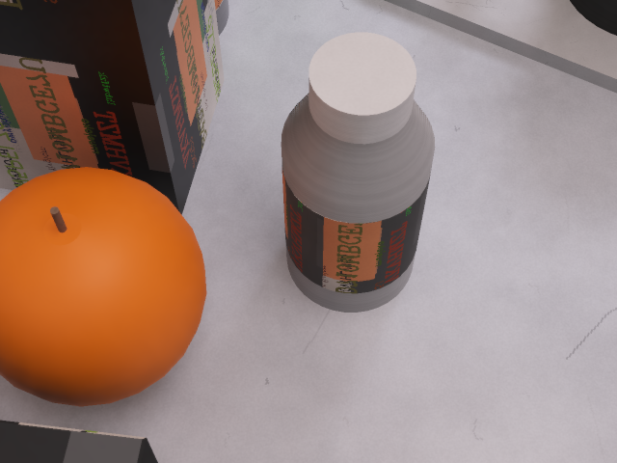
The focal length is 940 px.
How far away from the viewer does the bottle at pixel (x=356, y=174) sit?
approximately 10.7 in
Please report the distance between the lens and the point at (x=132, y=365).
approximately 11.0 in
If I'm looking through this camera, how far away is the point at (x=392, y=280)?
approximately 12.8 in
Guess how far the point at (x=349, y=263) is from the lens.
approximately 12.1 in
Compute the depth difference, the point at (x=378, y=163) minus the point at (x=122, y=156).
approximately -2.3 in
